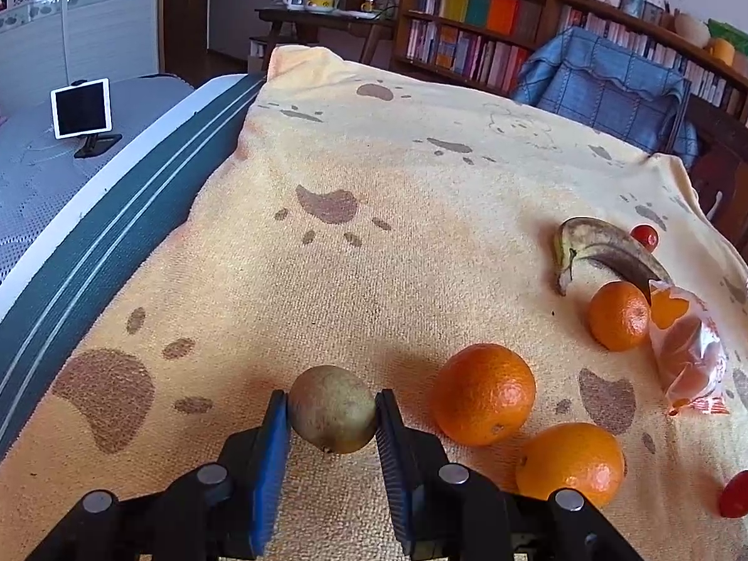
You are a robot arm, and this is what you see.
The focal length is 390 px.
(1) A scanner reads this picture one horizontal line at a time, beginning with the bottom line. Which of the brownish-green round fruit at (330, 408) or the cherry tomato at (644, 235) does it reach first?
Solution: the brownish-green round fruit
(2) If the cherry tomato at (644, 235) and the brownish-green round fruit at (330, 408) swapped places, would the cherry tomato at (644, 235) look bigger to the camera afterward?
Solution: yes
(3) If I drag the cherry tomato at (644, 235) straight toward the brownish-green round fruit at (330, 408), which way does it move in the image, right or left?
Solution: left
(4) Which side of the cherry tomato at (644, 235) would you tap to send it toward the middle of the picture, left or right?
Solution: right
